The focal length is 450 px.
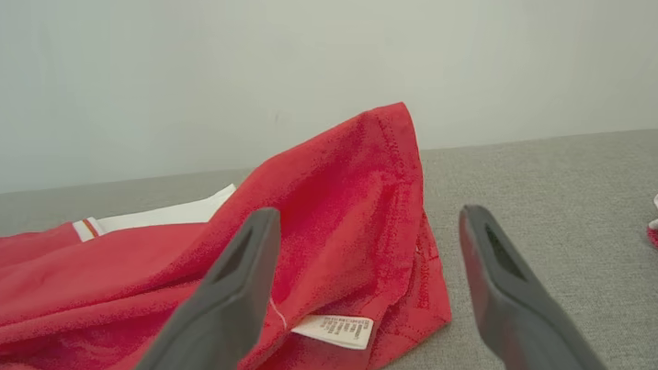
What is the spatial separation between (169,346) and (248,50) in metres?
0.551

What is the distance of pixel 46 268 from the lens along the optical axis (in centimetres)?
26.2

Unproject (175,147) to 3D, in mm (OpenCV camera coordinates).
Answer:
(-210, -52, 654)

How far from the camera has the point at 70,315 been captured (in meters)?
0.225

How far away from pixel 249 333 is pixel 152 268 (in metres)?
0.177

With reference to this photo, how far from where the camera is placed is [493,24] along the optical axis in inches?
20.91

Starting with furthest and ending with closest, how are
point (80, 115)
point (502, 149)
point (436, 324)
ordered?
point (80, 115) > point (502, 149) > point (436, 324)

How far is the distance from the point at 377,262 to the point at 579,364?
171 mm

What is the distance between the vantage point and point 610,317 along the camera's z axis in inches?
8.48

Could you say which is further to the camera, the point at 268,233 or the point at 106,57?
the point at 106,57

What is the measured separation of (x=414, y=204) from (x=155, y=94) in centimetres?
48.8

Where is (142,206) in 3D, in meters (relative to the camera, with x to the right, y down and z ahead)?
(-0.164, 0.019, 0.419)

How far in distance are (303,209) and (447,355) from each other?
107 mm

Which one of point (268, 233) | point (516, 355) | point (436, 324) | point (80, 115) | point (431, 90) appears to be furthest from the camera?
point (80, 115)

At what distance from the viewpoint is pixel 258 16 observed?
1.853ft

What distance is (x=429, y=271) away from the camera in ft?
0.858

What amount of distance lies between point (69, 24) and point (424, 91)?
0.450 meters

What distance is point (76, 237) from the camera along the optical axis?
0.344 meters

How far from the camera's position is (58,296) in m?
0.240

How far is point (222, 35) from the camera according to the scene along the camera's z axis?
58.0cm

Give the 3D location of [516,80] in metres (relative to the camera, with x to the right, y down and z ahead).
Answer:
(0.240, -0.136, 0.556)

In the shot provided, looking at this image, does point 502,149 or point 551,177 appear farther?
point 502,149
